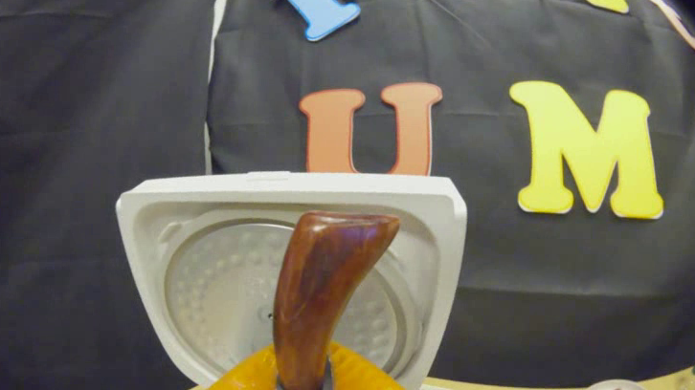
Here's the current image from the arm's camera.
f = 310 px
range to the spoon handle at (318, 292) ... 0.084 meters
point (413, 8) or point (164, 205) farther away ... Point (413, 8)
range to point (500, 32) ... 0.529 meters
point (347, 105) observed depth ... 0.630 meters
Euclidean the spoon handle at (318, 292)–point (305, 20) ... 0.811 meters
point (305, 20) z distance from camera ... 0.673 meters
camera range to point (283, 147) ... 0.698 meters
